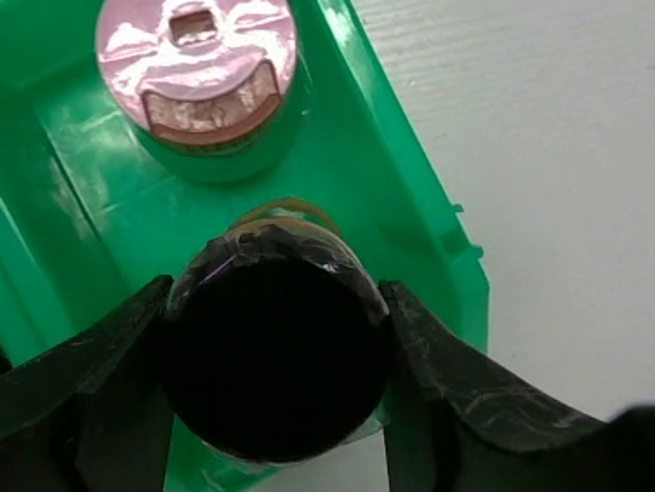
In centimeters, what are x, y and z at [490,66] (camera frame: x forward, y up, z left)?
(27.4, 7.2, -6.6)

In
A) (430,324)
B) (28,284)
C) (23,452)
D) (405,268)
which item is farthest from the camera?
(405,268)

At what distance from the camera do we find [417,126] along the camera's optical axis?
0.27m

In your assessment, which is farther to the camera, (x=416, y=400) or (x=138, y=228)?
(x=138, y=228)

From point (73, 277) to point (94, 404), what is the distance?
131 millimetres

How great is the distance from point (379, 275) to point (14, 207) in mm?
139

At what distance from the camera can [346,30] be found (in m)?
0.19

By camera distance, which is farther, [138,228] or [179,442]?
[138,228]

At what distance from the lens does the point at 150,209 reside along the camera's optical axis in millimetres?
261

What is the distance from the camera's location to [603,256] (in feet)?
0.93

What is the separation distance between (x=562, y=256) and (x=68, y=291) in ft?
0.63

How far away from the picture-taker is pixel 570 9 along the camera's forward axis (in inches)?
10.83

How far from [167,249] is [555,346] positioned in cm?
16.2

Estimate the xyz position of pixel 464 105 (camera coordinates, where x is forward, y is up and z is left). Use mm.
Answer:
(274, 57, -55)

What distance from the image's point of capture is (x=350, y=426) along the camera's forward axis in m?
0.12

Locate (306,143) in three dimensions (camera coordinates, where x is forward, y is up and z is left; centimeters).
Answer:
(26.5, 4.0, 0.8)

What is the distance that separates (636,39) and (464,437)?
0.26m

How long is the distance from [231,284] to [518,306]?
19.3 centimetres

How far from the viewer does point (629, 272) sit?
286mm

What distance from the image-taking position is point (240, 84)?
0.509 feet

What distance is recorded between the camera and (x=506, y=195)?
279mm

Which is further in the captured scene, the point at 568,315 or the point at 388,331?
the point at 568,315

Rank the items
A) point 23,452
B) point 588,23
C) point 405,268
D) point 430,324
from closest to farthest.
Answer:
1. point 23,452
2. point 430,324
3. point 405,268
4. point 588,23
